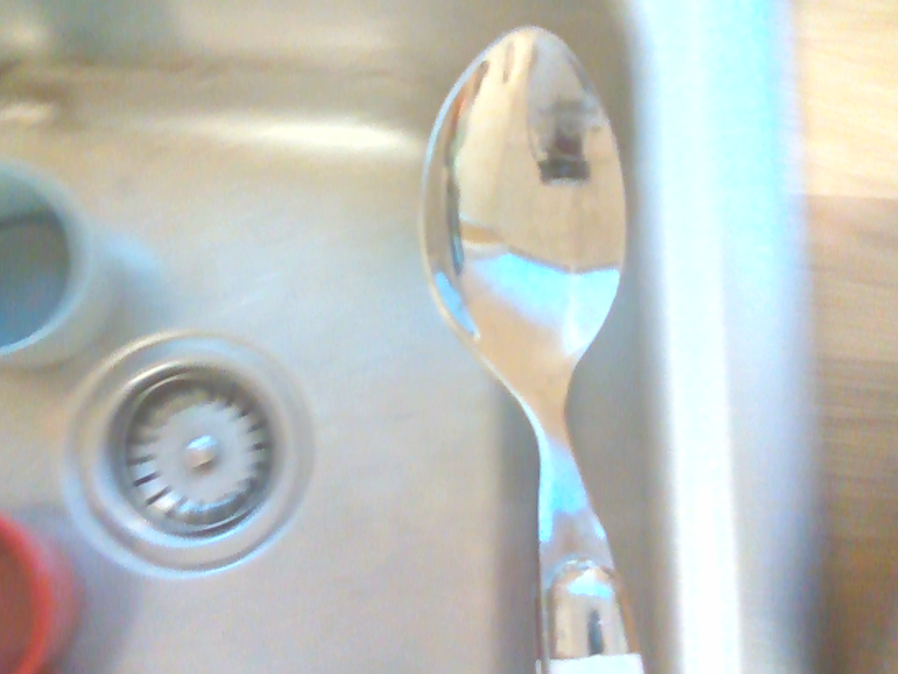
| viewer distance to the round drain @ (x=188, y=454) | 48.3 centimeters |
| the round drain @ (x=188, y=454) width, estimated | 11.6 centimeters |
